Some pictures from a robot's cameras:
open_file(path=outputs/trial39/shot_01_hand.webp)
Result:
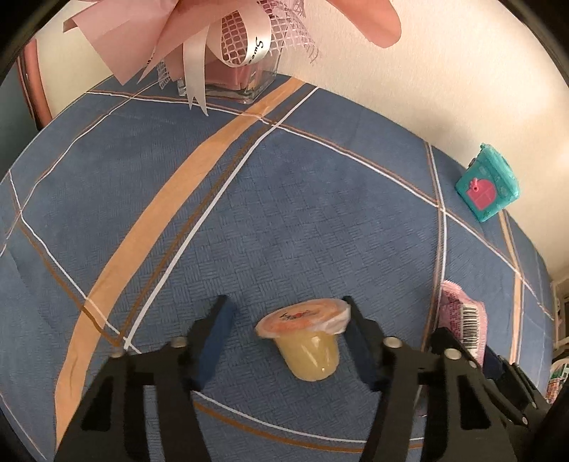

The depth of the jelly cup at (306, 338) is 3.4 in.
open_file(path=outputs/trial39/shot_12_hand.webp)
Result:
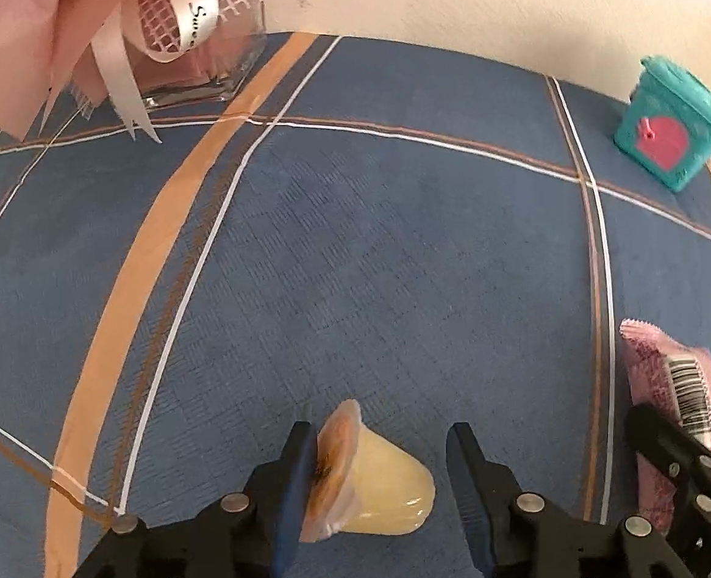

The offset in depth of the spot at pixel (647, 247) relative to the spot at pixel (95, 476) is 2.3 in.
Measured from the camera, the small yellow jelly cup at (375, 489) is 3.5 in away.
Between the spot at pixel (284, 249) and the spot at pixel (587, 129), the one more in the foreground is the spot at pixel (284, 249).
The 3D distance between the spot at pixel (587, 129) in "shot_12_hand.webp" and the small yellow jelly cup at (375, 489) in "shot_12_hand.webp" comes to 11.5 in.
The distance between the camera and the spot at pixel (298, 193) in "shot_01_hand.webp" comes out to 6.4 in.
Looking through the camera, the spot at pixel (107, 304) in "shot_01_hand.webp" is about 4.0 in away.
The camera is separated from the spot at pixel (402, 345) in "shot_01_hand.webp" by 2.8 in.
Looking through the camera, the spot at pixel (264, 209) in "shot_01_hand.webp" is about 6.0 in away.
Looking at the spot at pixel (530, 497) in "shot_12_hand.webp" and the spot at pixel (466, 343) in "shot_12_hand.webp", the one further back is the spot at pixel (466, 343) in "shot_12_hand.webp".
